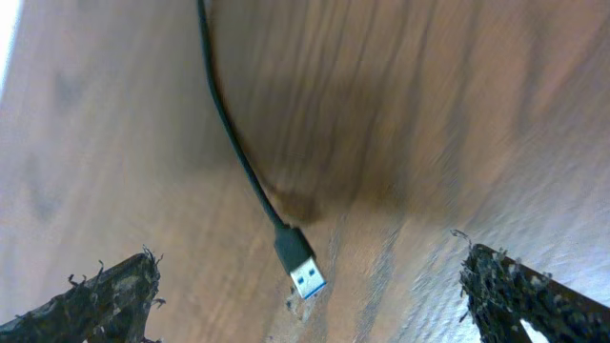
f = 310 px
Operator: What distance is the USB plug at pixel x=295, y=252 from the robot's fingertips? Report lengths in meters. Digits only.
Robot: 0.054
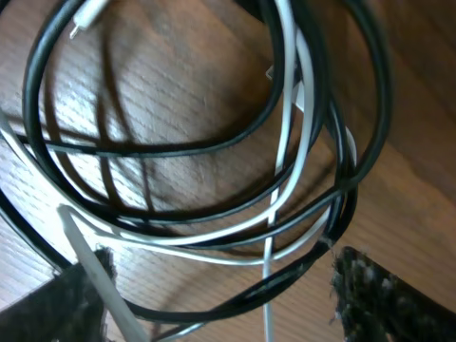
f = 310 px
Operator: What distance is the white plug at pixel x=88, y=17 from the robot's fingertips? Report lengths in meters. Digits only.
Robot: 0.106
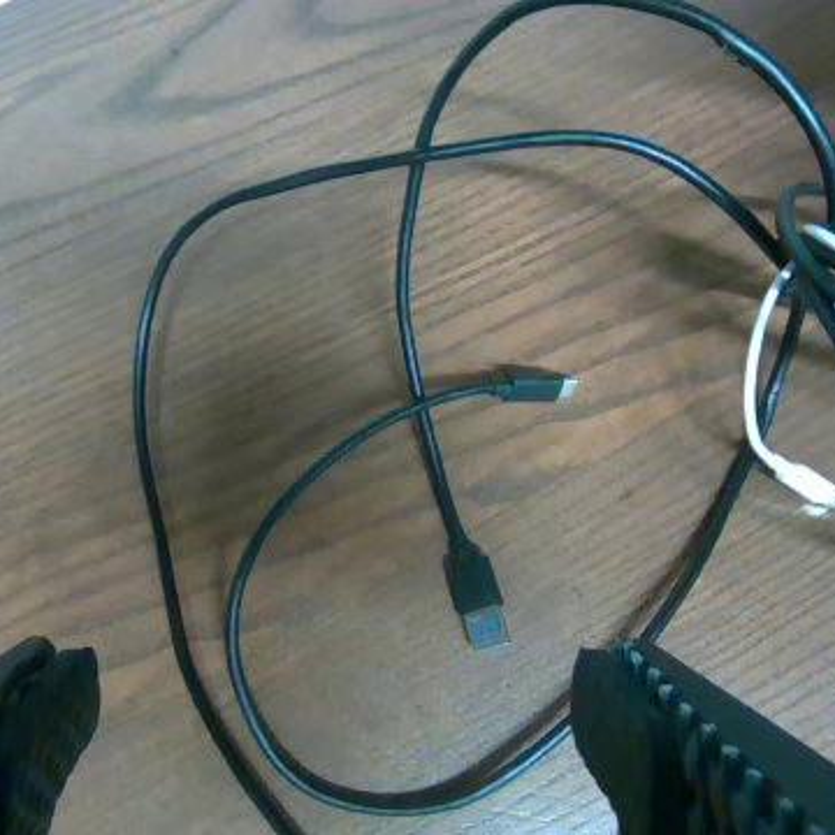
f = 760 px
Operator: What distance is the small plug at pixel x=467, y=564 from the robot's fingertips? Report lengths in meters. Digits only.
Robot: 0.169
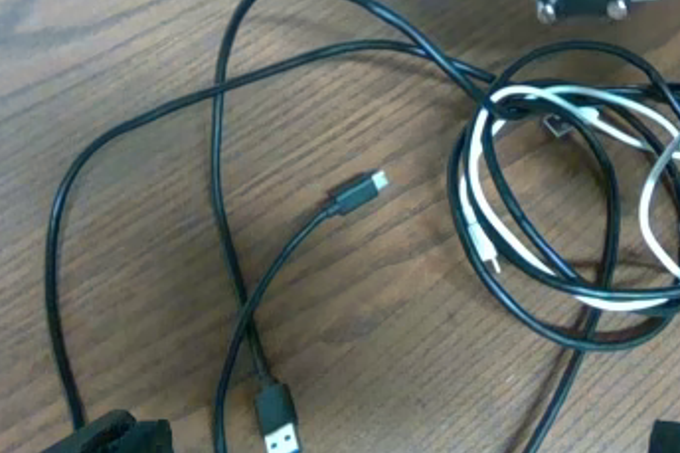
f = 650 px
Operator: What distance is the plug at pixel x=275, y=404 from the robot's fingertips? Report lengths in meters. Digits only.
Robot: 0.174
